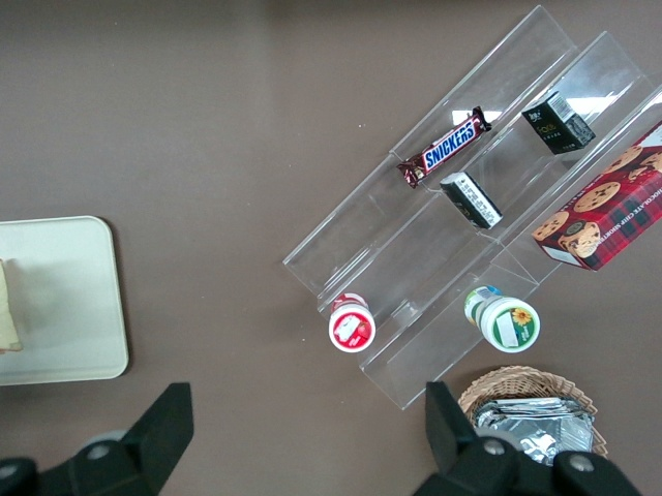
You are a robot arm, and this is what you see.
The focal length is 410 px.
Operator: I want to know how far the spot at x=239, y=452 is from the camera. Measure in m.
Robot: Approx. 0.656 metres.
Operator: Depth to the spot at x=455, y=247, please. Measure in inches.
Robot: Approx. 24.4 inches.
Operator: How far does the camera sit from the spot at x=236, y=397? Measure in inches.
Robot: Approx. 25.5 inches.
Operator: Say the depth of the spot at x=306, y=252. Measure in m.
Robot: Approx. 0.621 metres.
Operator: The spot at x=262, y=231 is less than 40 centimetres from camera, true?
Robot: No.
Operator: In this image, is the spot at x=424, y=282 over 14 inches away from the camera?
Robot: Yes.
